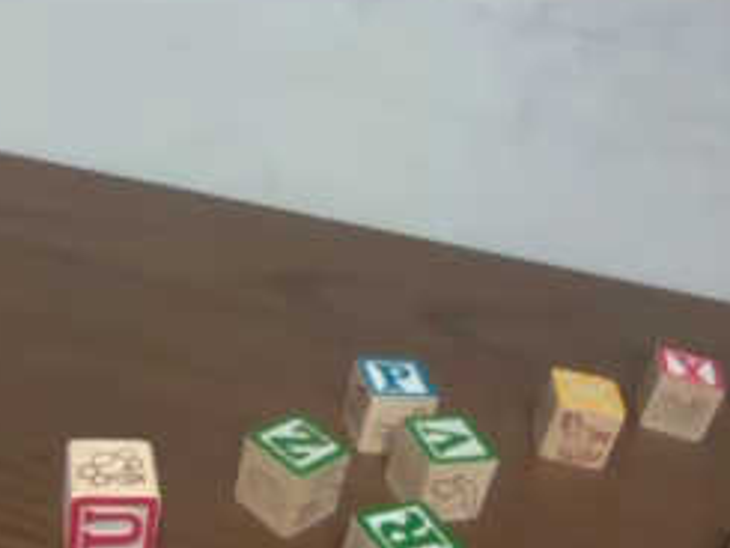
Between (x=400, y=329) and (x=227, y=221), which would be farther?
(x=227, y=221)

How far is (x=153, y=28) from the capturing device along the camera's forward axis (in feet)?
1.898

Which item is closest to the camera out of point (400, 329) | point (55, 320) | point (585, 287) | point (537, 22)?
point (55, 320)

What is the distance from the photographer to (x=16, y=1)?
57.3 centimetres

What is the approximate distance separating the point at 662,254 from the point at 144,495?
41.9 cm

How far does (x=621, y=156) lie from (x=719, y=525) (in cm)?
25.4

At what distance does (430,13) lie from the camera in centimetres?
57.3

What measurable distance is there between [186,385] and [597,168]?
30.6cm

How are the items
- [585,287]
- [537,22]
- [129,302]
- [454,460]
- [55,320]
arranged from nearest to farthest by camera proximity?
[454,460] → [55,320] → [129,302] → [537,22] → [585,287]

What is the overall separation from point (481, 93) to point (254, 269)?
172mm

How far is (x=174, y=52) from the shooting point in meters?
0.584

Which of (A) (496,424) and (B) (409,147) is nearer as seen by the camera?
(A) (496,424)

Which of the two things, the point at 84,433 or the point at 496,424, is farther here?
the point at 496,424

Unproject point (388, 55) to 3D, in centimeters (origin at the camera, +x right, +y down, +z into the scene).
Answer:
(1.2, -12.7, 58.3)

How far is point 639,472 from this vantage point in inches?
17.50

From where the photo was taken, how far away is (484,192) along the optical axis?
0.617 m

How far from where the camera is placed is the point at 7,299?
0.456m

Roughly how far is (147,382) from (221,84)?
0.236 meters

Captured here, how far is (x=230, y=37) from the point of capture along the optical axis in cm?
58.0

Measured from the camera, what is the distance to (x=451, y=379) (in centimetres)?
48.1

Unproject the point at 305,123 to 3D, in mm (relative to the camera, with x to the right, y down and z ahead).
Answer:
(-38, -91, 601)

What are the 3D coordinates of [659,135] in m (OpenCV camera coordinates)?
(0.170, -0.080, 0.600)

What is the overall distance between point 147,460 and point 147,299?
0.170 metres
